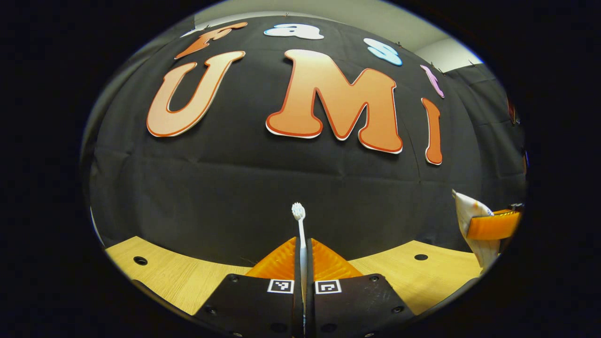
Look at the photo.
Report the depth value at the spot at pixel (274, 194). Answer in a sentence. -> From the viewpoint of this photo, the spot at pixel (274, 194) is 32.4 centimeters away.
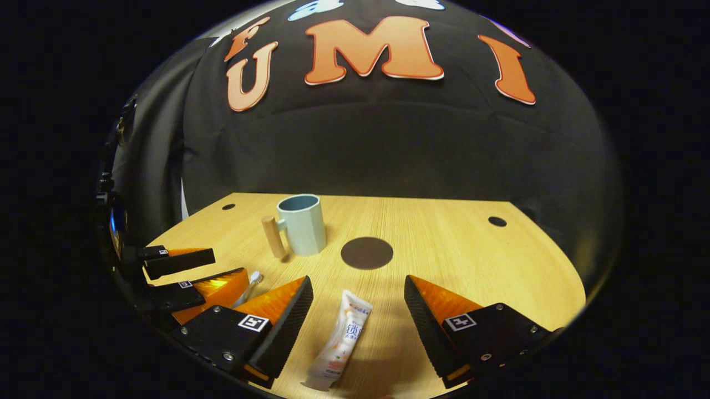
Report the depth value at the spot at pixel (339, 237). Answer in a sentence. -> From the viewpoint of this photo, the spot at pixel (339, 237) is 32.3 centimeters away.
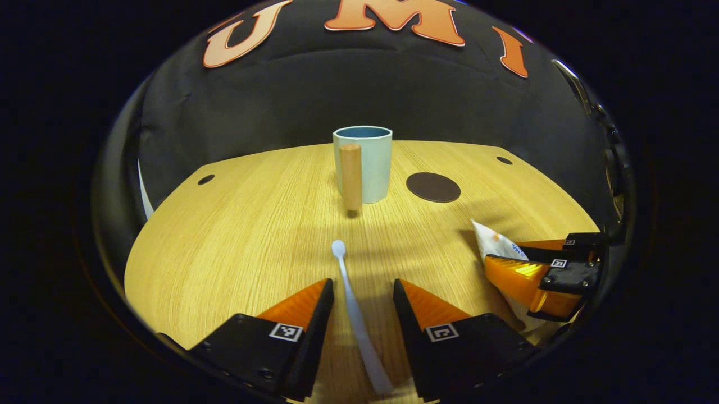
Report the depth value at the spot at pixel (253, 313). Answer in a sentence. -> From the viewpoint of this photo, the spot at pixel (253, 313) is 12.2 centimeters away.
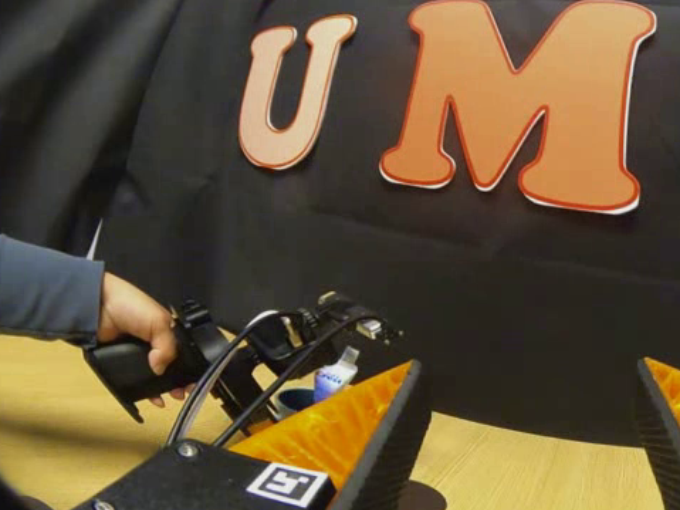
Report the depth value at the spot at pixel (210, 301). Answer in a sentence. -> From the viewpoint of this photo, the spot at pixel (210, 301) is 93.4 centimeters away.
